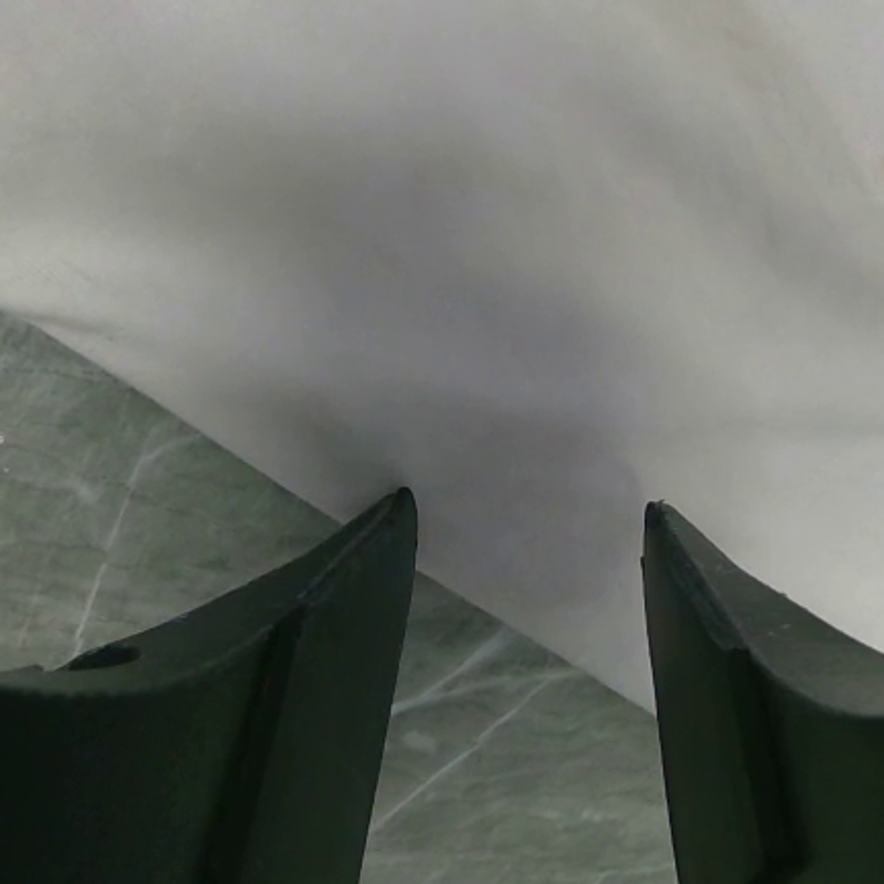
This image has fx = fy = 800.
> 11cm forward along the gripper axis — would that still leave it short of the white cloth located at (x=797, y=234)? Yes or no?
No.
> Lateral shift needed to align the end effector with the white cloth located at (x=797, y=234) in centimetres? Leave out the unit. Positive means right.
+5.2
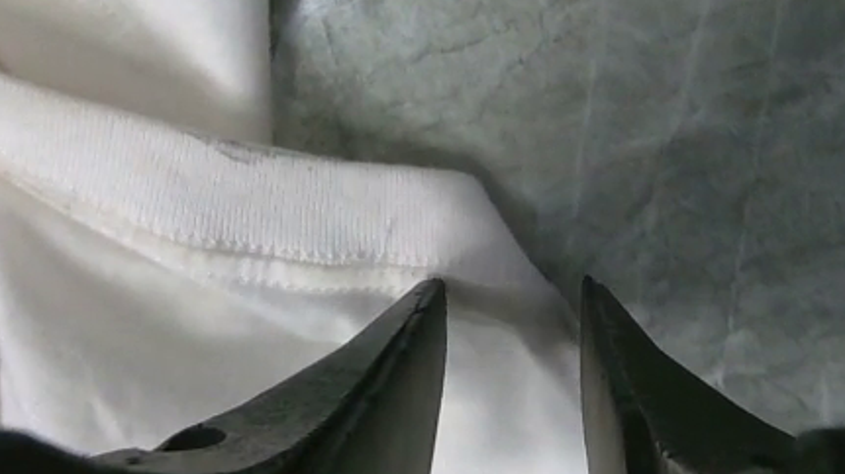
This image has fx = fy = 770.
> Lateral shift needed to align the end effector with the white cloth located at (x=114, y=269) in centimetres? Leave out the unit. Positive means right.
-7.6
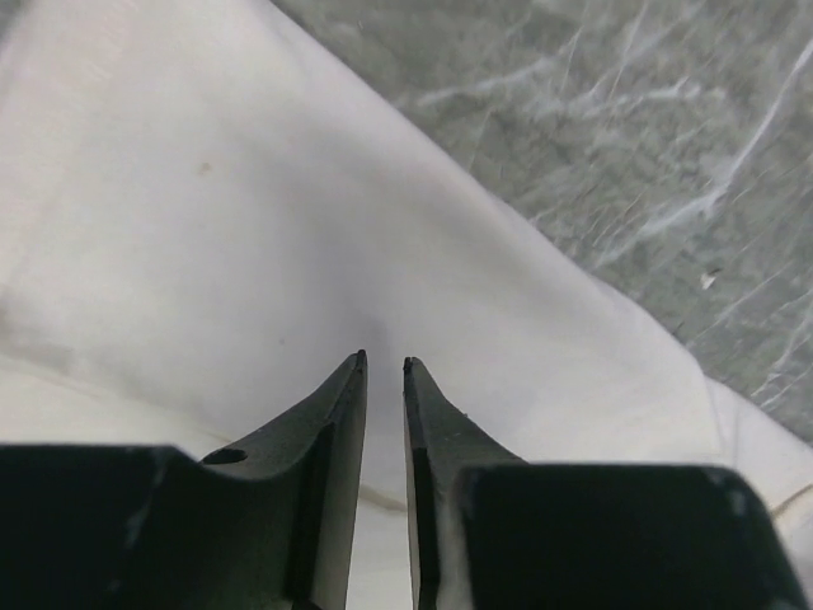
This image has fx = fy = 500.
> Lateral shift needed to align the end effector with the white cloth located at (x=226, y=221) in centimetres? Leave out the unit. Use signs: + is right.
-5.3
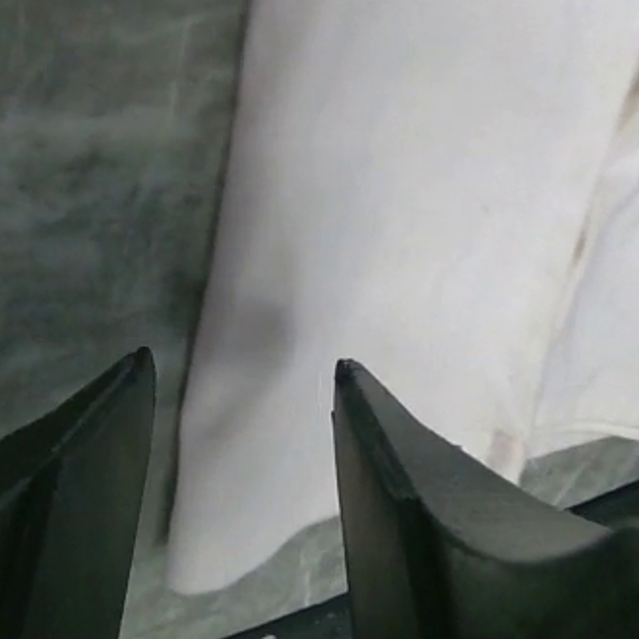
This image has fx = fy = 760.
> Lateral shift needed to align the end effector with the white cloth located at (x=465, y=182) in centimetres? Leave out the unit. Positive means right.
+5.9
